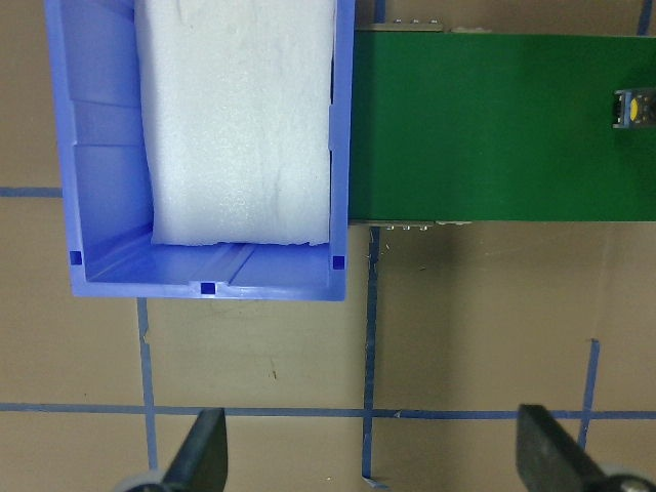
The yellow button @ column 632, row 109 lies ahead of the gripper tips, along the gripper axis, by 234 mm.
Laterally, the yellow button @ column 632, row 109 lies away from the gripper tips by 225 mm right.
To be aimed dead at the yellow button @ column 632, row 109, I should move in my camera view up.
